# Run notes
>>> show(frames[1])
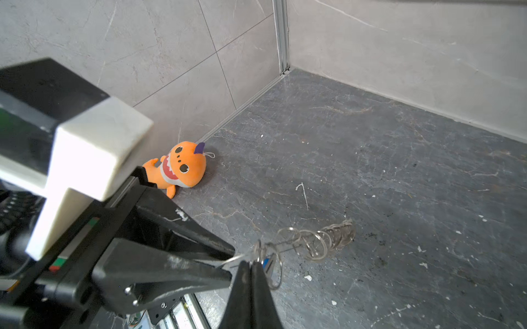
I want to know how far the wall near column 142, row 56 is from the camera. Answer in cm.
around 49.3 cm
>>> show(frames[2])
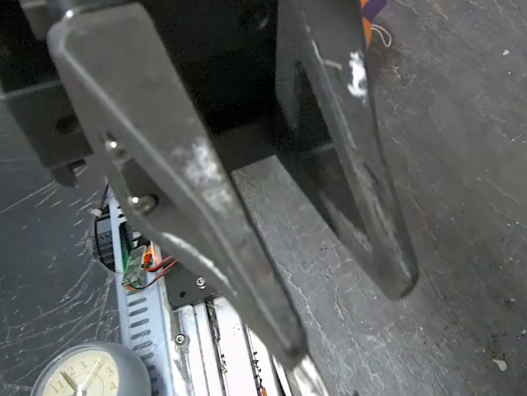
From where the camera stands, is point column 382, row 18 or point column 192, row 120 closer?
point column 192, row 120
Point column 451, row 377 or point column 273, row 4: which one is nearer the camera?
point column 273, row 4
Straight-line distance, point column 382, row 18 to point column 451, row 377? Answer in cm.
around 44.9 cm
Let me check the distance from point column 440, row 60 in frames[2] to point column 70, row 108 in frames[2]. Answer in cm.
around 54.6 cm
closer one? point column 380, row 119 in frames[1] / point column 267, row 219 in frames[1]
point column 267, row 219 in frames[1]
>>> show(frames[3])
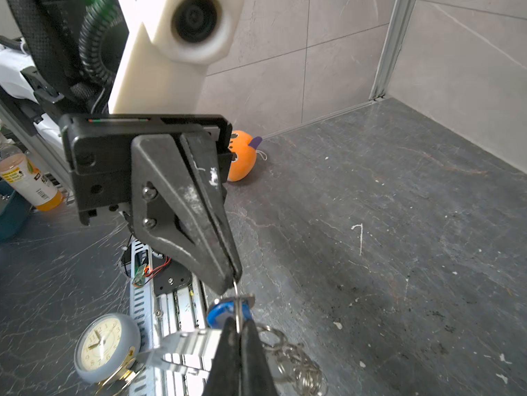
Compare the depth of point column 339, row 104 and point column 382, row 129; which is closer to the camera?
point column 382, row 129
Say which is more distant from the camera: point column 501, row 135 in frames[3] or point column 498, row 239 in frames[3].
point column 501, row 135 in frames[3]
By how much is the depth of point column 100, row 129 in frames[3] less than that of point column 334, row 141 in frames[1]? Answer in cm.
40.5 cm
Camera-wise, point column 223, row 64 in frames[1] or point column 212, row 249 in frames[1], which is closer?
point column 212, row 249 in frames[1]
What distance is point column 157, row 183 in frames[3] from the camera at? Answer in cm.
around 11.0 cm
